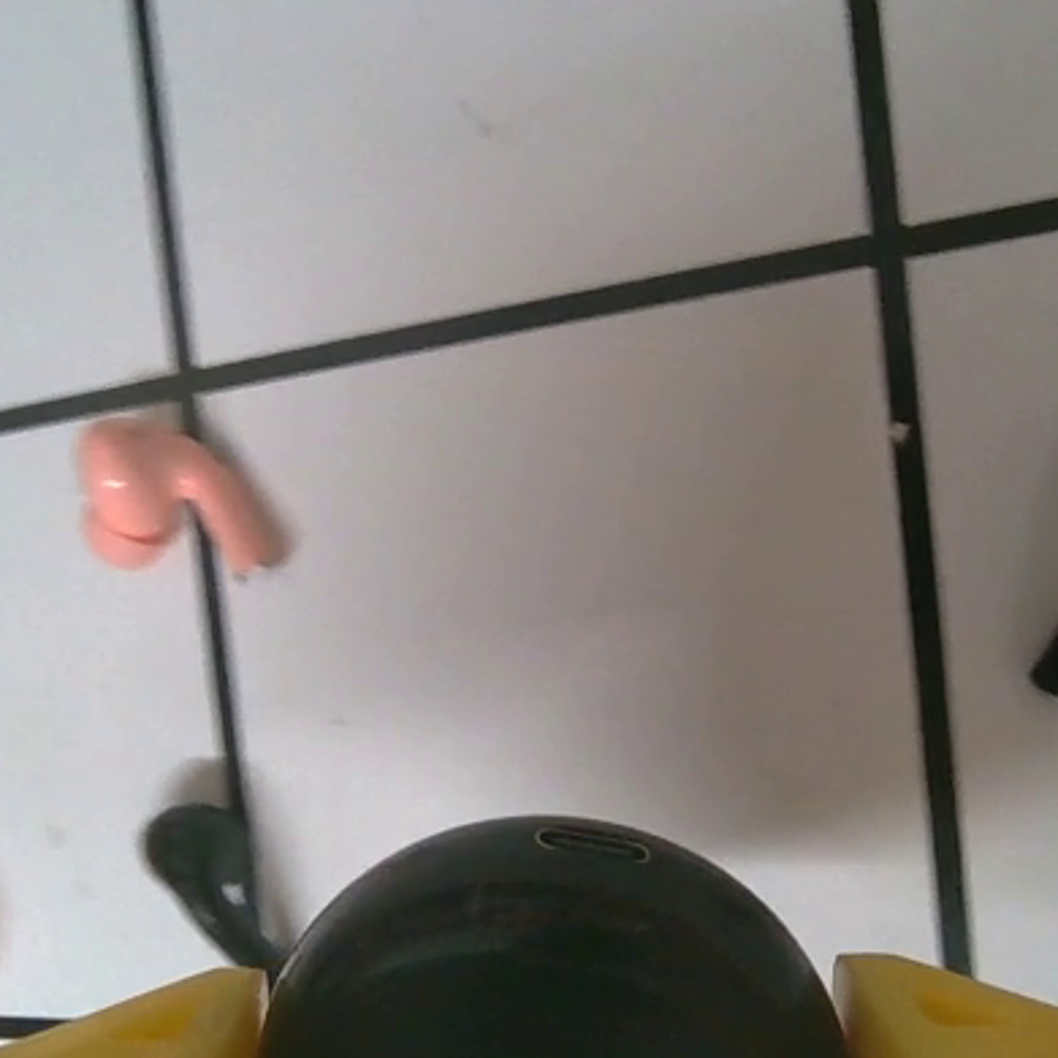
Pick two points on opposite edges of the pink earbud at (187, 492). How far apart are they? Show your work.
Physical size ≈ 2.6 cm
Edges: (80, 488), (265, 496)
Apparent size = √((265 - 80)² + (496 - 488)²) = 185 px
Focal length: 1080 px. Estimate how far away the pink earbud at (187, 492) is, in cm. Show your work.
Depth = focal length × physical size / apparent size = 1080 × 2.6 / 185 = 15.2 cm
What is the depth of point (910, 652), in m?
0.13
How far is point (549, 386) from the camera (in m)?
0.14
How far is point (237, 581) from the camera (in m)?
0.16
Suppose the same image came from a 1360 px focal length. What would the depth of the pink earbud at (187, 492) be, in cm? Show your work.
Depth = focal length × physical size / apparent size = 1360 × 2.6 / 185 = 19.1 cm
